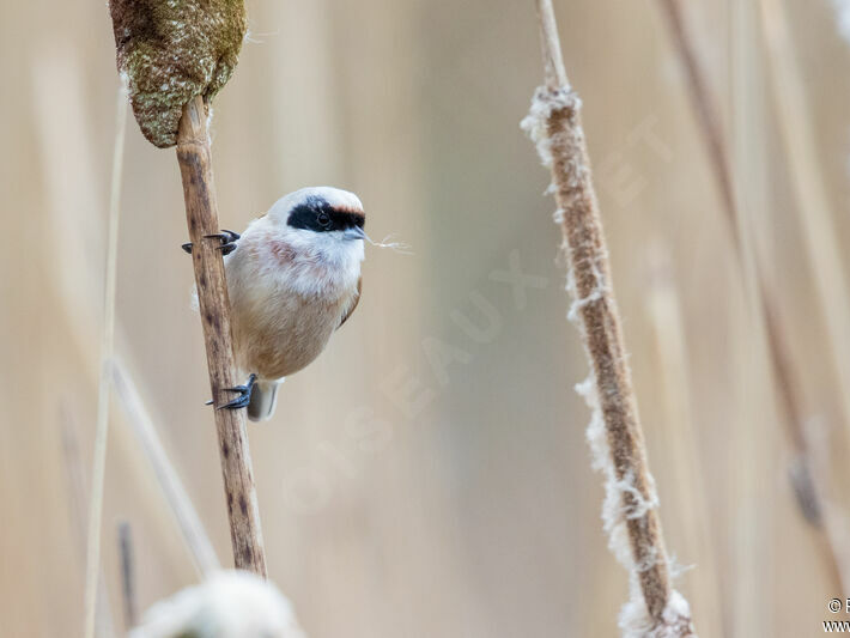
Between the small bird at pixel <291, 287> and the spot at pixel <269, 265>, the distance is 1.0 centimeters.
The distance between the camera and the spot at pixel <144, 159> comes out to 63.8 centimeters.
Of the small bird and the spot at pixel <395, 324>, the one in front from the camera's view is the small bird.
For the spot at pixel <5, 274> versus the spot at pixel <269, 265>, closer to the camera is the spot at pixel <269, 265>.
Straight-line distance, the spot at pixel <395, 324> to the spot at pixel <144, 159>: 13.3 centimeters.
